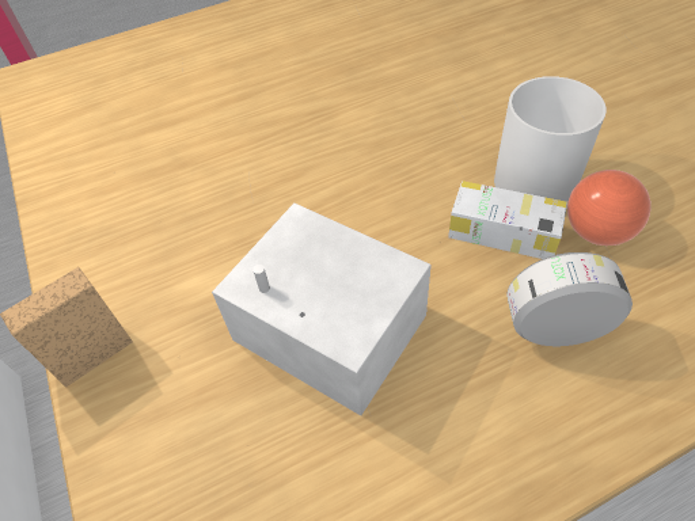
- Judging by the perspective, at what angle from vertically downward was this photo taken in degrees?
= 38
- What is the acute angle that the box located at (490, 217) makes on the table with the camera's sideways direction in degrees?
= 20
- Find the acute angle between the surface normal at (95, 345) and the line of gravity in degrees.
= 90
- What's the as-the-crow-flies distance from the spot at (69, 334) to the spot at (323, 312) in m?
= 0.195
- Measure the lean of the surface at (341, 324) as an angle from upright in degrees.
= 90
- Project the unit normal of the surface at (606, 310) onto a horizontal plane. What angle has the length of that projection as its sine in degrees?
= 90
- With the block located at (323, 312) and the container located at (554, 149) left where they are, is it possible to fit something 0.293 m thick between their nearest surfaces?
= no
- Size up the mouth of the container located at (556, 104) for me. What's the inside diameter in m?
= 0.076
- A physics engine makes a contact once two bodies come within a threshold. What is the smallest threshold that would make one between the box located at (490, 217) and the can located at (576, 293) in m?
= 0.052
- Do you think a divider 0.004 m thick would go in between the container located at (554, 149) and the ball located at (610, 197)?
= yes
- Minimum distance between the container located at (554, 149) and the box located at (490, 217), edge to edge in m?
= 0.013
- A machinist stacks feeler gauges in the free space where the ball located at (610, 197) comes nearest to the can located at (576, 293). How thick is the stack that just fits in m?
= 0.053
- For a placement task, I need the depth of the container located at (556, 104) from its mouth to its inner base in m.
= 0.093
